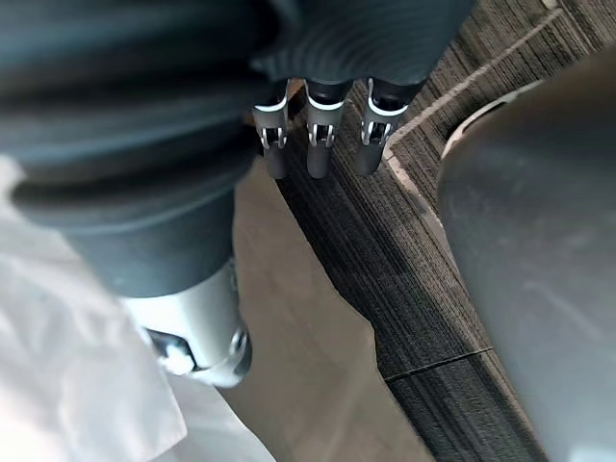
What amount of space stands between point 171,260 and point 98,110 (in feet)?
0.108

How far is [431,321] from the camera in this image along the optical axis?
1.818 feet

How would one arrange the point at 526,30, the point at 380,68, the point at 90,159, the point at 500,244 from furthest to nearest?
the point at 526,30, the point at 500,244, the point at 380,68, the point at 90,159

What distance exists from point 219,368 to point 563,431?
0.110 metres

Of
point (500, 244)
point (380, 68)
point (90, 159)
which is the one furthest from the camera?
point (500, 244)

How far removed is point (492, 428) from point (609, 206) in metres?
0.671

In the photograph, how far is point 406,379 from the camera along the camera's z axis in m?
0.589

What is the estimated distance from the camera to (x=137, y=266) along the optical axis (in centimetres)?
6.4

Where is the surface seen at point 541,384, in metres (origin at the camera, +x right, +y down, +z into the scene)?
(0.076, 0.045, 0.091)

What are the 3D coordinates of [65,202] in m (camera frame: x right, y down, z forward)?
(-0.041, -0.007, 0.051)

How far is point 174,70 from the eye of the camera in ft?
0.148

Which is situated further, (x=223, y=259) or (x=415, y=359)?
(x=415, y=359)

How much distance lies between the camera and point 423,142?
0.525 metres

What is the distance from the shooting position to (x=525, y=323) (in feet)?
0.305

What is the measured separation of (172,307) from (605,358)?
111mm

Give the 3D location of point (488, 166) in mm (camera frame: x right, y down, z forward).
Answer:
(69, -28, 107)

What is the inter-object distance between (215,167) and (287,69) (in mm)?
26

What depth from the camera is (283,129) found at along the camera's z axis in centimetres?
14.6

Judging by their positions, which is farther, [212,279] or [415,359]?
[415,359]

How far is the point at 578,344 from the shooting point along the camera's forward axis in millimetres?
78

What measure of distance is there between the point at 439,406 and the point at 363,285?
0.928 ft

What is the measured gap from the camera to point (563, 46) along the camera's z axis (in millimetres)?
438

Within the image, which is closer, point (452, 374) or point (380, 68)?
point (380, 68)
